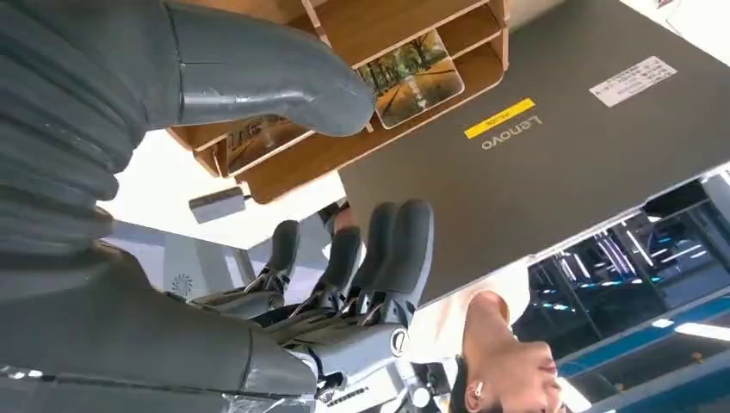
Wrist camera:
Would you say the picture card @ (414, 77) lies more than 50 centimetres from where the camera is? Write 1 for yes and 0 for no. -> 0
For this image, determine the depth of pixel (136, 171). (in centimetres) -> 37.6 centimetres
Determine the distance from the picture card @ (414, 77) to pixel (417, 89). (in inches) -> 0.3 inches
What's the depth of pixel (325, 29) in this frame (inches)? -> 8.9 inches
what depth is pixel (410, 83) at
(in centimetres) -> 22.8 centimetres
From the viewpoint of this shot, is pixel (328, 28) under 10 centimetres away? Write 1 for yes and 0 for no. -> 0
